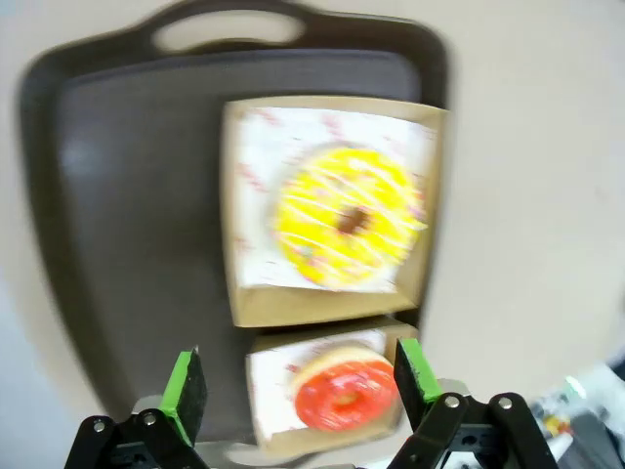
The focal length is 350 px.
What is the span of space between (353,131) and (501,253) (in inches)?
8.03

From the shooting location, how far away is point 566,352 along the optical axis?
43.4 cm

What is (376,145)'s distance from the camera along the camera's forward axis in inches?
8.96

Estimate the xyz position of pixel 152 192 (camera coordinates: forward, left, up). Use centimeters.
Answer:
(22.6, 10.5, 3.3)

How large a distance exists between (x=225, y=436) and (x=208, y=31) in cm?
36.3

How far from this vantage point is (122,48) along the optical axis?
0.581ft

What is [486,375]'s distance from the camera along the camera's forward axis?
0.390 metres

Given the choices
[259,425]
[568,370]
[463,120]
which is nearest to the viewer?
[463,120]

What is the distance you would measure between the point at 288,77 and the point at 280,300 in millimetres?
155

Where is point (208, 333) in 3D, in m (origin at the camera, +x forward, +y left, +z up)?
(0.276, 0.080, -0.075)

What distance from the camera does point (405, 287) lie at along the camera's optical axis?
0.264 m

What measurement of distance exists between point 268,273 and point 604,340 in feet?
2.083

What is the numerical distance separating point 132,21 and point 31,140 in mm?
104

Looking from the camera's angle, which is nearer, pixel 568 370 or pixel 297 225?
pixel 297 225

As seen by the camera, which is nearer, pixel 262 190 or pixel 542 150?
pixel 262 190

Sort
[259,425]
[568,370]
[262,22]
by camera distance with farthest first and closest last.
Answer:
[568,370]
[259,425]
[262,22]

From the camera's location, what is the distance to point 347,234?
231mm

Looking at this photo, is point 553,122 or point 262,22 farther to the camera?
point 553,122

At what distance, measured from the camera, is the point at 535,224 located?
0.311 metres

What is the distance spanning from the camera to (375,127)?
22.4 centimetres

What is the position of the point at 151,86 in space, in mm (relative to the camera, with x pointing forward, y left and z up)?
(200, 100, 101)

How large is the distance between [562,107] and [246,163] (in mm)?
302

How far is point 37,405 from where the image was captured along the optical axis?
10.61 inches
